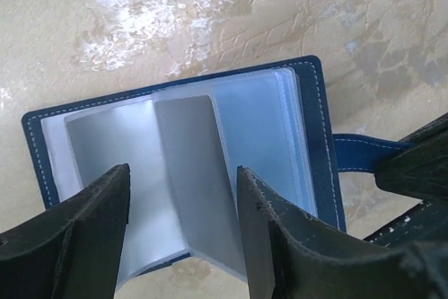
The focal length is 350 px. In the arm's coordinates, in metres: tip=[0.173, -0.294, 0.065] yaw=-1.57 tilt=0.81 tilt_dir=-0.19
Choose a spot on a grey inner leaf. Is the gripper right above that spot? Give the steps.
Grey inner leaf: at (187, 158)
Going straight down, the gripper lands at: (171, 159)
Gap right in the image: about 0.007 m
Gap up in the image: about 0.001 m
Image right, in the arm's axes = (cos(yaw), sin(yaw)) = (cos(-1.57), sin(-1.57)) = (0.001, -1.000)
Image up, in the arm's axes = (-sin(yaw), cos(yaw)) = (1.000, 0.001)
Move = gap right * image right + gap up * image up = 0.007 * (0.001, -1.000) + 0.001 * (1.000, 0.001) = (0.001, -0.007) m
Goal = tip + move = (0.173, -0.294) + (0.001, -0.007) = (0.174, -0.301) m
Distance to move = sqrt(0.001^2 + (-0.007)^2) = 0.007 m
Lined up (within 0.02 m)? 0.007 < 0.02, so yes
